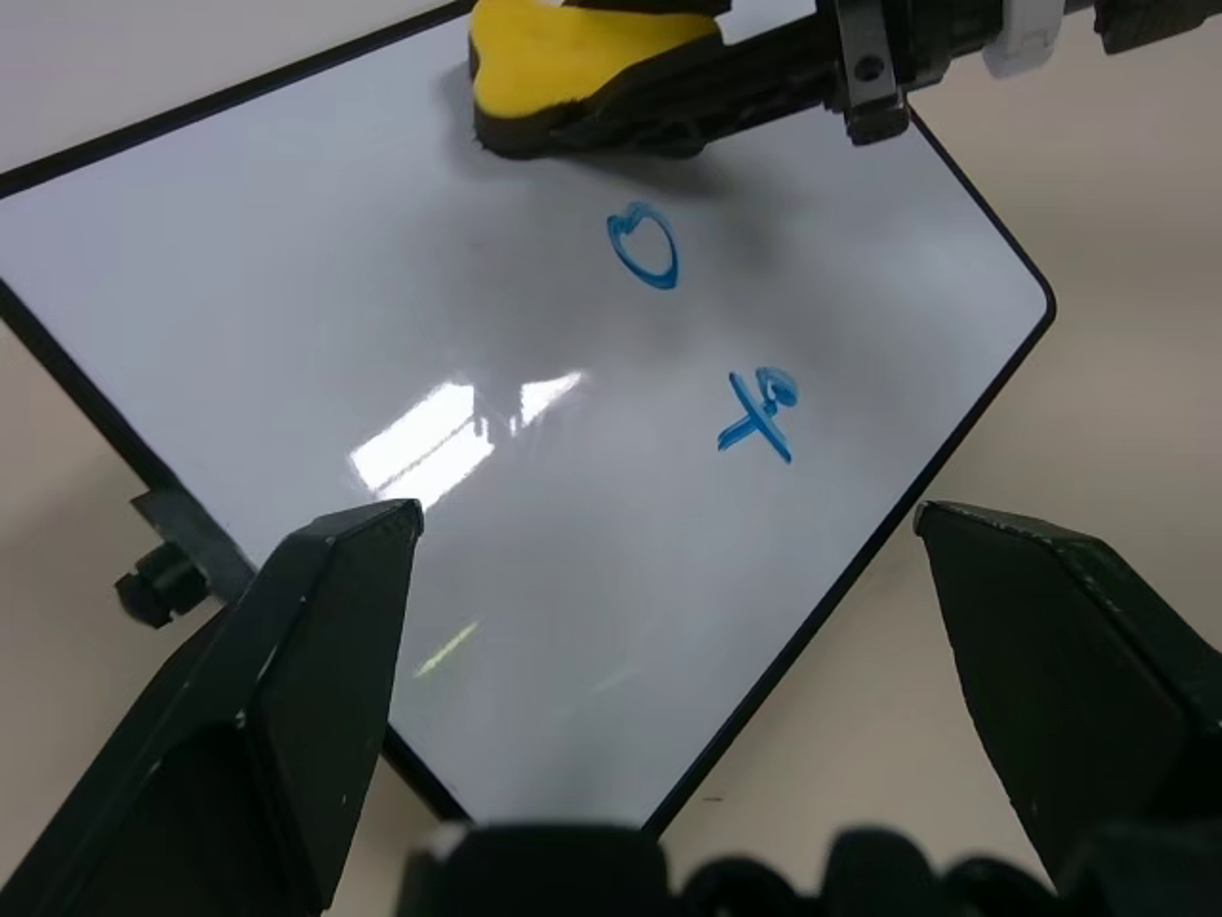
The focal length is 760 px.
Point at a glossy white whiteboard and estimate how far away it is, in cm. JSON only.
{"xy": [344, 304], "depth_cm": 16.1}
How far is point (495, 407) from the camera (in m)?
0.172
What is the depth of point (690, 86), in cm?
16.7
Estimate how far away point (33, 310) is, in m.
0.133
